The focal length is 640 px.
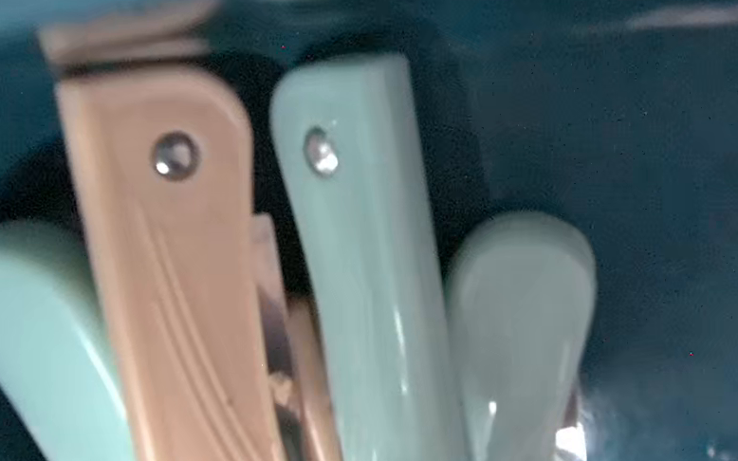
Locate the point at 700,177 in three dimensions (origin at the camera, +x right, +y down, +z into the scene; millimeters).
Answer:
(47, -7, 85)

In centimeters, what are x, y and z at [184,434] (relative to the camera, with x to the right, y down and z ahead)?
(-2.4, 2.6, 9.0)

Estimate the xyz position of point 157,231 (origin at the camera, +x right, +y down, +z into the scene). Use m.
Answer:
(-0.026, 0.000, 0.083)

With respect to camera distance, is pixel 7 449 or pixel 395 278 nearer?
pixel 395 278

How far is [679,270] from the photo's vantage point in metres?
0.090

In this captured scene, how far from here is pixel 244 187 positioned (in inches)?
3.33

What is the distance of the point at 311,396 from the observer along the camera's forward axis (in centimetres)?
9.7

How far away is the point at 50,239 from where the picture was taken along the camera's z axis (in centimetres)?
9.1

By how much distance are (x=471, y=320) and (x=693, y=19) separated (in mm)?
47

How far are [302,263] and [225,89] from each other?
0.026 metres

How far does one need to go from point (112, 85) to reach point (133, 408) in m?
0.039

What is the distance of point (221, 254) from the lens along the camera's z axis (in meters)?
0.086

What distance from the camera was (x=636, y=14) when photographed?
80mm

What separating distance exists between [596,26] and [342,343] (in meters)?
0.052

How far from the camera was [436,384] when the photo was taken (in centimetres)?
8.6

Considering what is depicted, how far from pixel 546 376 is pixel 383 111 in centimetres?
4.2

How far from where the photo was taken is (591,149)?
0.287 feet

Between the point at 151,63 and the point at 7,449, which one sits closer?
the point at 151,63

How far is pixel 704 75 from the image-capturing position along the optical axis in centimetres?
8.0
